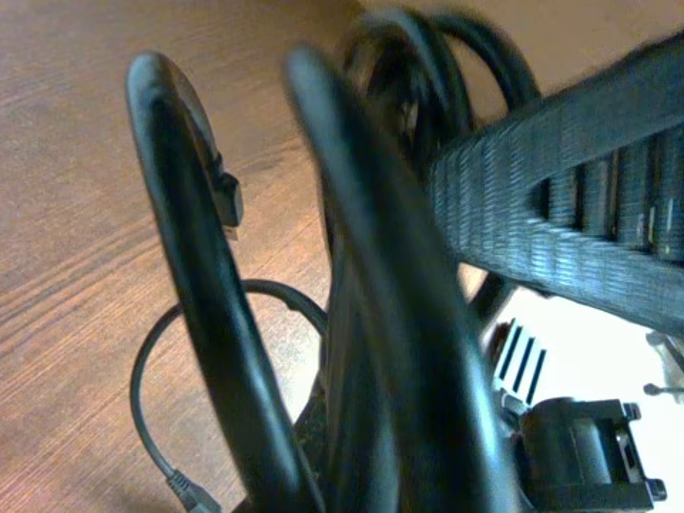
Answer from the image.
**how far apart the spot at pixel <91, 126> and the spot at pixel <67, 406>
In cm, please. Just the number.**
25.2

**how far apart the spot at pixel <250, 180> and the spot at pixel <634, 181>
In cm, please. Just the number.**
44.9

**how far apart the spot at pixel <43, 170> and the spot at pixel <584, 452>
In cm, please. Just the number.**
46.0

**Which one's nearer, the spot at pixel <634, 181> or the spot at pixel <250, 180>?**
spot at pixel <634, 181>

**The spot at pixel <43, 170> is how far from the camera? In cm, please. Just the number.**
38.4

**Is distance camera to the spot at pixel <91, 126> smaller than 29 centimeters?**
No

**Along the viewing direction, how far away is the spot at pixel <584, 452>? In cm, please. Just the number.**
29.7

**Which is closer: the spot at pixel <503, 378>, the spot at pixel <67, 406>?**
spot at pixel <67, 406>

